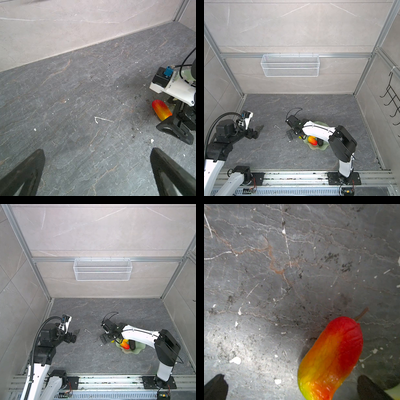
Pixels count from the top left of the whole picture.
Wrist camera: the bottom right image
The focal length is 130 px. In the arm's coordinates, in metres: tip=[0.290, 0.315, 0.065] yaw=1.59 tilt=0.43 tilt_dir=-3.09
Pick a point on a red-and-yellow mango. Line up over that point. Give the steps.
Red-and-yellow mango: at (331, 362)
Where the gripper would land: (292, 350)
Error right in the image ≈ 0.035 m
Error up in the image ≈ 0.000 m
Image right, in the arm's axes = (cos(yaw), sin(yaw)) = (cos(1.59), sin(1.59)) = (-0.019, 1.000)
Image up, in the arm's axes = (-sin(yaw), cos(yaw)) = (-1.000, -0.019)
Move = error right * image right + error up * image up = 0.035 * (-0.019, 1.000) + 0.000 * (-1.000, -0.019) = (-0.001, 0.035) m
New position = tip + move = (0.290, 0.315) + (-0.001, 0.035) = (0.289, 0.350) m
Length of the move = sqrt((-0.001)^2 + 0.035^2) = 0.035 m
Lined up to begin with (within 0.02 m)? 0.035 >= 0.02, so no
